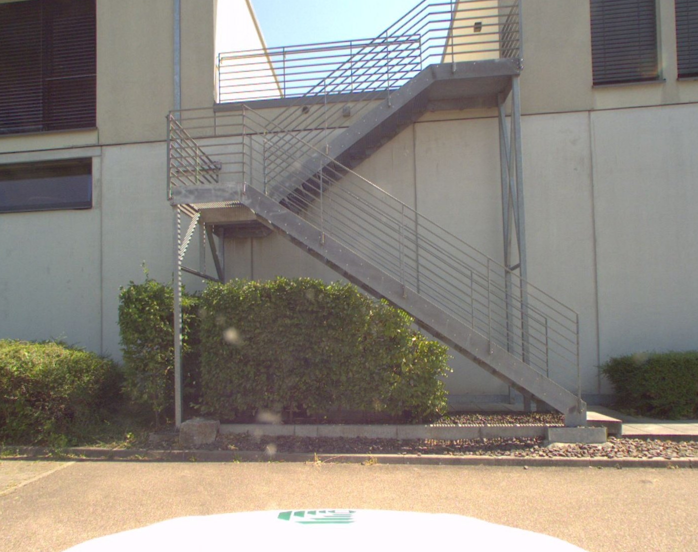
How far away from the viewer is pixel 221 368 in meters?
6.12

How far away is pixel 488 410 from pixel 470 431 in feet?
4.90

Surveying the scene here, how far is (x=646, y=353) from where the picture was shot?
24.2 ft

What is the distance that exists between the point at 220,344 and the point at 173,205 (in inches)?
77.1

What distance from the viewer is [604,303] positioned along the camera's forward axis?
831 cm

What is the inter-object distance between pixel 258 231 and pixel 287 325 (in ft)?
9.67

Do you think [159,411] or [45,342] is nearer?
[159,411]

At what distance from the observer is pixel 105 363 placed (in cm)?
688

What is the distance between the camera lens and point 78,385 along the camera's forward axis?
6.24m

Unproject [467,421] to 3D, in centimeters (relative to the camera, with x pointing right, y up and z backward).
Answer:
(147, -181, -610)

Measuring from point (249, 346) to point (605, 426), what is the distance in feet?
14.6

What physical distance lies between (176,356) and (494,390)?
518cm

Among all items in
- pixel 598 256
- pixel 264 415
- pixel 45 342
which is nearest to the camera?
pixel 264 415

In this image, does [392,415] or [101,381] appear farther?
[101,381]

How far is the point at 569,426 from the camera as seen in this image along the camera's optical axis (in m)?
5.85

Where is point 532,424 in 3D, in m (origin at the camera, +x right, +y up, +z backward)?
(2.21, -1.79, -5.94)

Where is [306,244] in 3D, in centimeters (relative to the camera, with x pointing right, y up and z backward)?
(-58, 38, -632)

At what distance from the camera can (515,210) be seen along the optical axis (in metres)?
7.79

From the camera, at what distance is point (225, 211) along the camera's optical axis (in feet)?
24.6

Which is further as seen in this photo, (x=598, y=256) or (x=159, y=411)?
(x=598, y=256)

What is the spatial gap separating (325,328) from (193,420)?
2.12 m

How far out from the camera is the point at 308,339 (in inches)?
240

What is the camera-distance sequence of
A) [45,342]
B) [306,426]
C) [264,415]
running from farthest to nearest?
[45,342]
[264,415]
[306,426]
